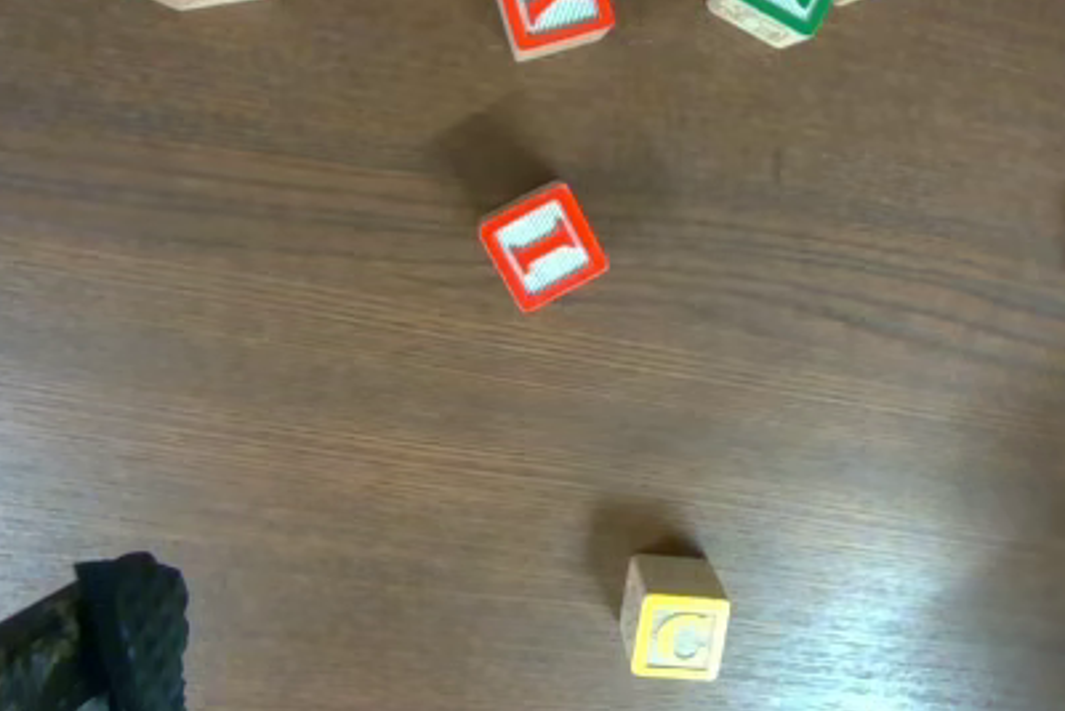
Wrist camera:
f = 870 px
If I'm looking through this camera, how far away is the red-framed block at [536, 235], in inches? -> 10.3 inches
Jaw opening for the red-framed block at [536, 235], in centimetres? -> 3.0 centimetres
